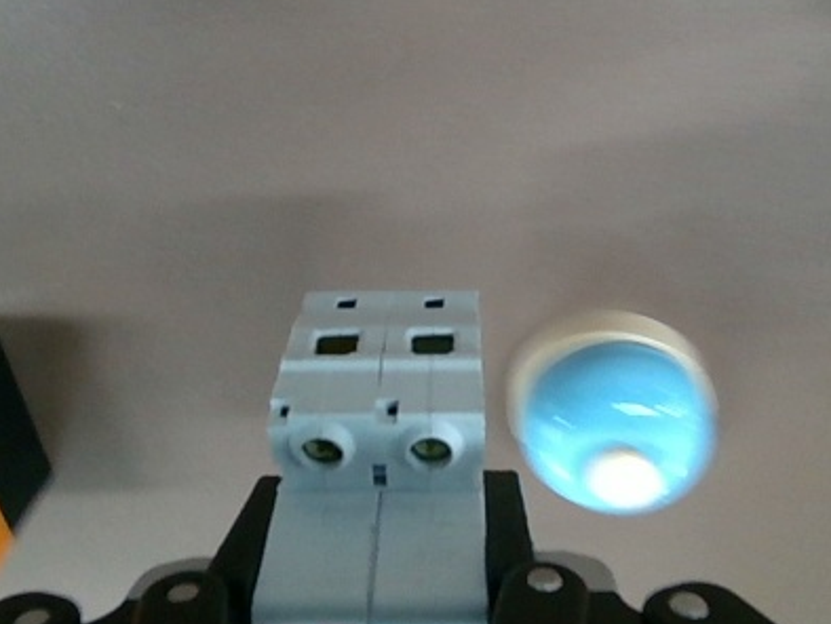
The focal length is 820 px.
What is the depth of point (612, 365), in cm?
24.9
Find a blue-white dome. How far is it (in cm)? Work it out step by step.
Position in the image: (608, 412)
Edge pixels: (507, 413), (716, 413)
Size in pixels = 716 - 507 = 209 px
True size ~ 6.5 cm
Distance = focal length * true size / size in pixels = 820 * 6.5 / 209 = 25.5 cm
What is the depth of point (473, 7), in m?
0.224
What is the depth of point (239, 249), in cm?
26.3
